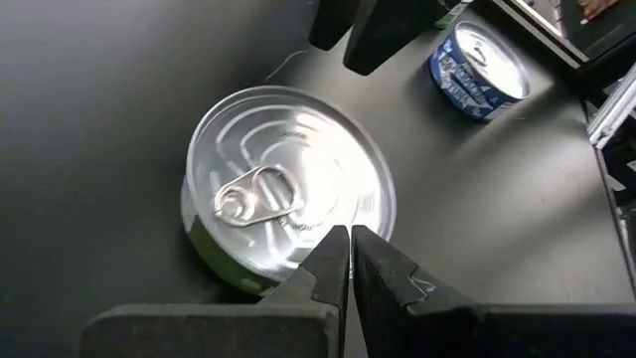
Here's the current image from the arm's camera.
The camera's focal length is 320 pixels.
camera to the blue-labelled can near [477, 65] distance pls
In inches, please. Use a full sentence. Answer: The range from the camera to the blue-labelled can near [477, 65] is 10 inches.
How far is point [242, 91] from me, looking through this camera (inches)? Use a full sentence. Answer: Point [242, 91] is at a depth of 5 inches.
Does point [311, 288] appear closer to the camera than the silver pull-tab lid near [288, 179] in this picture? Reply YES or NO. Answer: YES
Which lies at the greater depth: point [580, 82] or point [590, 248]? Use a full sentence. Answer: Ranking point [580, 82] and point [590, 248] by depth, the farther comes out as point [580, 82].
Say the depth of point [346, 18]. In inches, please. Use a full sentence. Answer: From the viewpoint of this photo, point [346, 18] is 6 inches away.
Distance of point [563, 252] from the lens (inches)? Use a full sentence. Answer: Point [563, 252] has a depth from the camera of 9 inches.
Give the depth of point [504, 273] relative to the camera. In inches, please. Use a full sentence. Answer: The z-distance from the camera to point [504, 273] is 8 inches.
